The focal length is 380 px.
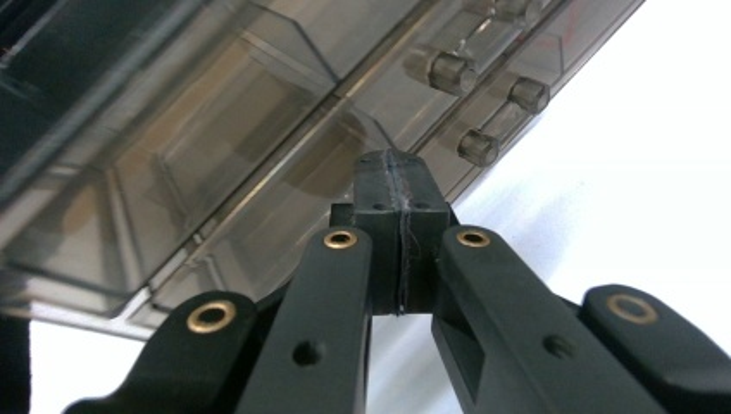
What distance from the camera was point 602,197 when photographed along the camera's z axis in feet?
0.388

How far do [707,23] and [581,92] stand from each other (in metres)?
0.044

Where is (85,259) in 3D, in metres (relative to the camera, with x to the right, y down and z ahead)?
(-0.059, 0.011, 0.078)

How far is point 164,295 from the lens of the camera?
0.301ft

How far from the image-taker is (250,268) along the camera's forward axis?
0.338 ft

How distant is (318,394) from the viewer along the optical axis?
45 mm

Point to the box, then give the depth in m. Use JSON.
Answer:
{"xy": [216, 130], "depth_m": 0.079}

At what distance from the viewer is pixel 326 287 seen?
0.062 meters

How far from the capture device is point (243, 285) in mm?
105

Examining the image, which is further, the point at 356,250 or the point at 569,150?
the point at 569,150

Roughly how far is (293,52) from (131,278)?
63 mm

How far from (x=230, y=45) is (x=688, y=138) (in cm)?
13.3

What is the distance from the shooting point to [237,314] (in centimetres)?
6.1

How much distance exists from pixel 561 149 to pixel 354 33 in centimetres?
8.8

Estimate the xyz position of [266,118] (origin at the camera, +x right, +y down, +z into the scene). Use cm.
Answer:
(-2.2, -2.0, 8.4)

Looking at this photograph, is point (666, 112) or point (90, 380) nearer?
point (666, 112)

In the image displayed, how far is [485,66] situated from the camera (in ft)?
0.344
